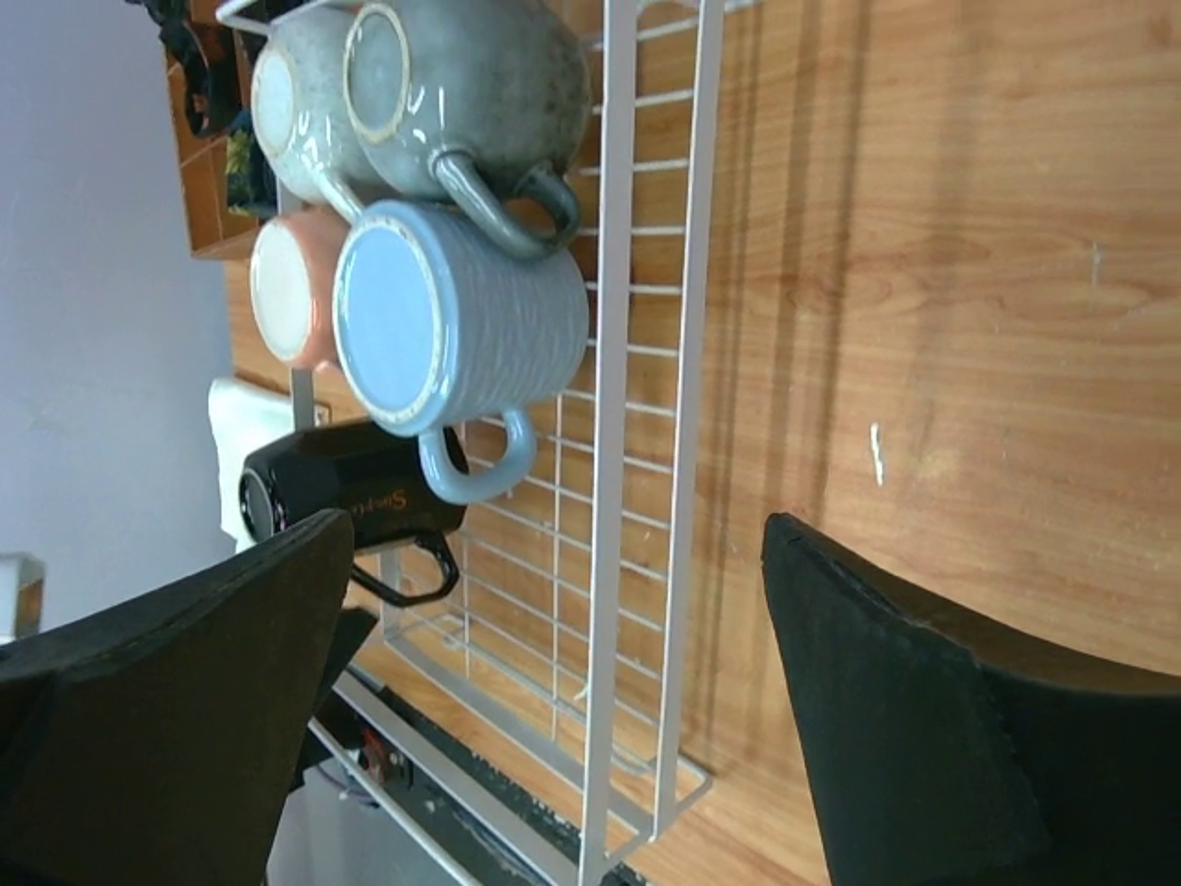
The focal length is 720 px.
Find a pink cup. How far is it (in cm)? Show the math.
Pixel: (298, 248)
Edge pixels: (291, 367), (301, 210)
Size in pixels = √((301 − 291)² + (367 − 210)²) = 157 px
Real size ≈ 8.1 cm
Depth = focal length × real size ÷ size in pixels = 720 × 8.1 ÷ 157 = 37.1 cm
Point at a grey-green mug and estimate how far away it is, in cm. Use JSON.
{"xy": [465, 91], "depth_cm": 27.3}
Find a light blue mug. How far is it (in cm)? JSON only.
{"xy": [456, 331], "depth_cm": 28.7}
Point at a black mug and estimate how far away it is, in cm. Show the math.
Pixel: (351, 466)
Edge pixels: (255, 452), (445, 542)
Size in pixels = √((445 − 255)² + (542 − 452)²) = 210 px
Real size ≈ 12.0 cm
Depth = focal length × real size ÷ size in pixels = 720 × 12.0 ÷ 210 = 41.1 cm
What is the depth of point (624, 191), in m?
0.25
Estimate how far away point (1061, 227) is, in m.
0.25
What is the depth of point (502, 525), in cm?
49.2
